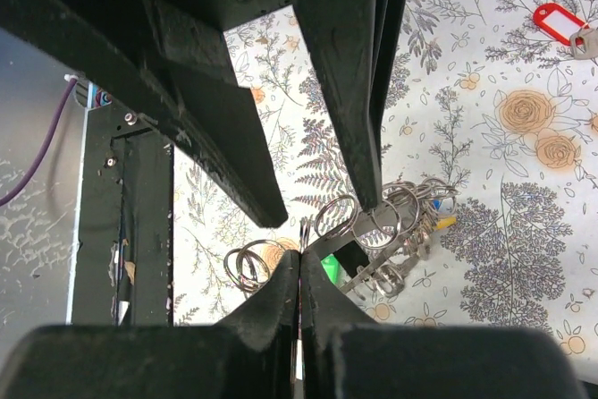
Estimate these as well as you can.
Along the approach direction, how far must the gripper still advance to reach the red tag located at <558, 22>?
244 millimeters
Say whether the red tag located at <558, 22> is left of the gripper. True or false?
false
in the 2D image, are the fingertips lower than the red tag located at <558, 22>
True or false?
true
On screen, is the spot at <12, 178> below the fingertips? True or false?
false
